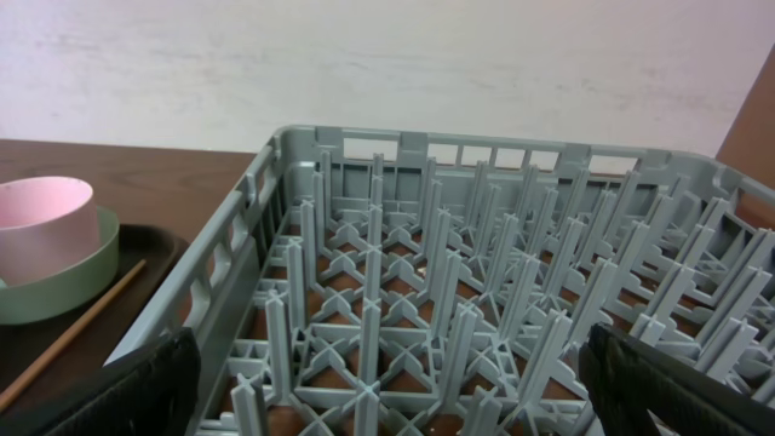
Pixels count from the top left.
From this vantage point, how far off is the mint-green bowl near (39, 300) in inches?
11.0 inches.
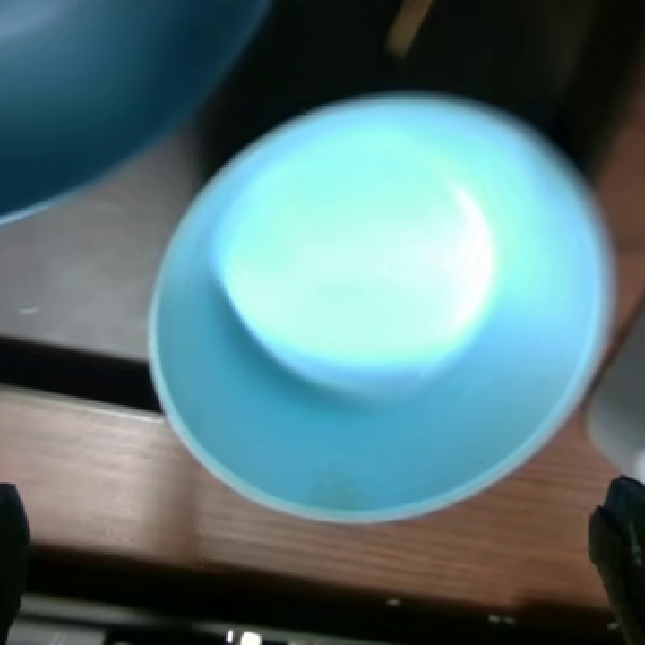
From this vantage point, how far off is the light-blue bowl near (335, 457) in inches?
7.3 inches.
